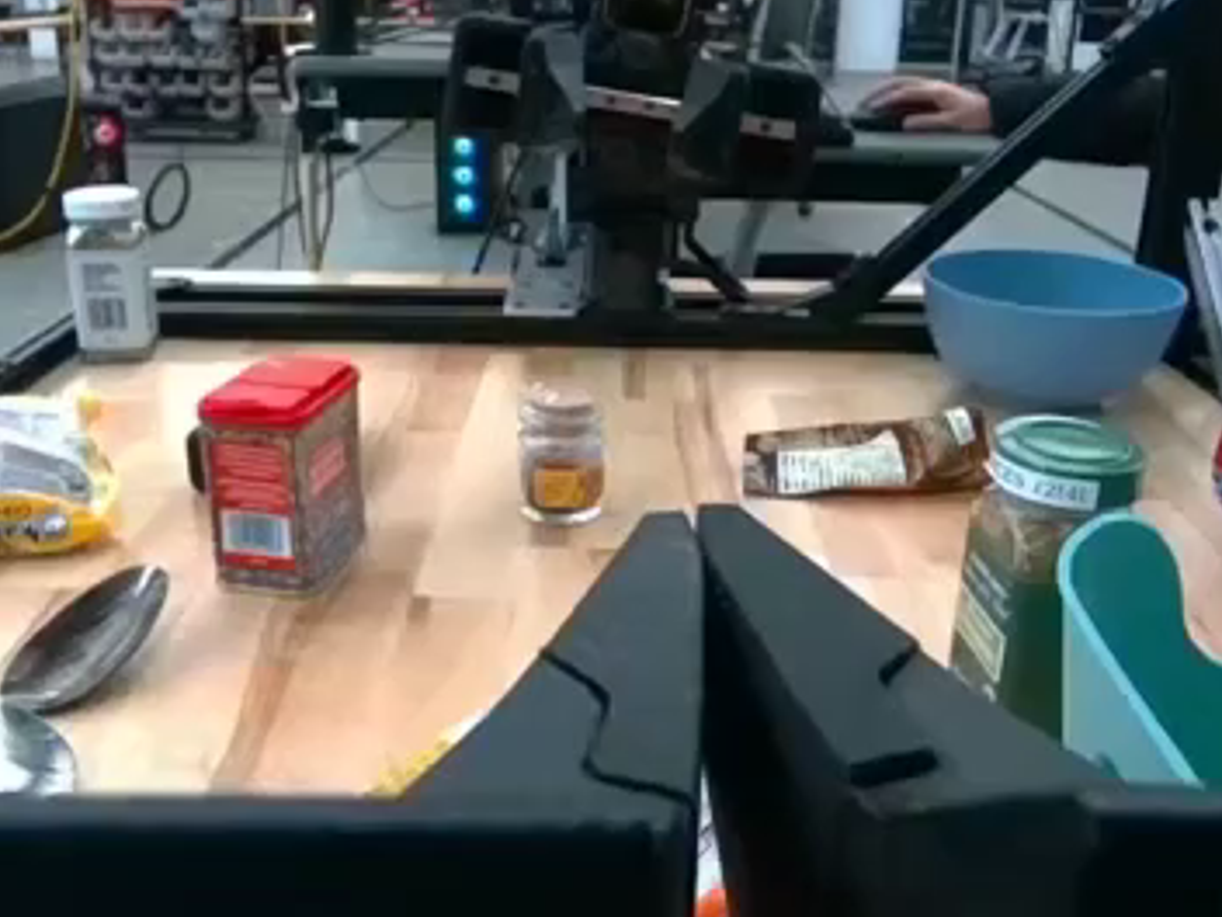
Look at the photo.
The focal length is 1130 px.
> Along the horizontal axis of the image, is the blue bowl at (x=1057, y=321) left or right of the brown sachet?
Right.
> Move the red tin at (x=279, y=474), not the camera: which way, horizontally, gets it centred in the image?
Right.
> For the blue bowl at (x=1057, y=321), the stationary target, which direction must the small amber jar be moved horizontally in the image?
Right.
